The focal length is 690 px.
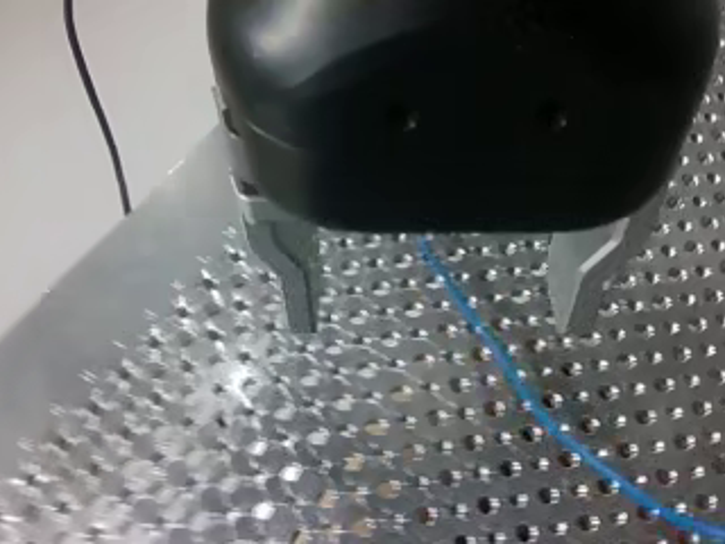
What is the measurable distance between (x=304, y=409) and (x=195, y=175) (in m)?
0.146

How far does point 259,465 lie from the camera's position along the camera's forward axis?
0.312 metres

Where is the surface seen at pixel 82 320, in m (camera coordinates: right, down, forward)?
(-0.137, 0.024, 0.343)

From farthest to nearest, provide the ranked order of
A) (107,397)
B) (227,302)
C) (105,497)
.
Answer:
(227,302) > (107,397) > (105,497)

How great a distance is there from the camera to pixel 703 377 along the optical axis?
33.2cm

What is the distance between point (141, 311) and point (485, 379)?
6.83 inches

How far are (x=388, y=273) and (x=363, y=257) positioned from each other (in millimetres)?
16

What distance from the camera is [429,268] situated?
1.176ft

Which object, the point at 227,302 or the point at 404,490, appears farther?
the point at 227,302

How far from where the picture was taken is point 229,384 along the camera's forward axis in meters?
0.329

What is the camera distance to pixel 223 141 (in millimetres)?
393

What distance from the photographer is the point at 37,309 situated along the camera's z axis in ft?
1.134

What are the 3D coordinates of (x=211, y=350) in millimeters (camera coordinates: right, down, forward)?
(-73, 38, 337)

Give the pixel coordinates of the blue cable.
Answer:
(510, 370)

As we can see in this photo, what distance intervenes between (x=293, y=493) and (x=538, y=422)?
4.65 inches

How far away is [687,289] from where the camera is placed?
1.161 ft

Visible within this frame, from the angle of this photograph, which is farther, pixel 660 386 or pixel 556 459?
pixel 660 386

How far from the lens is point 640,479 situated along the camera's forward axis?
31.1 cm
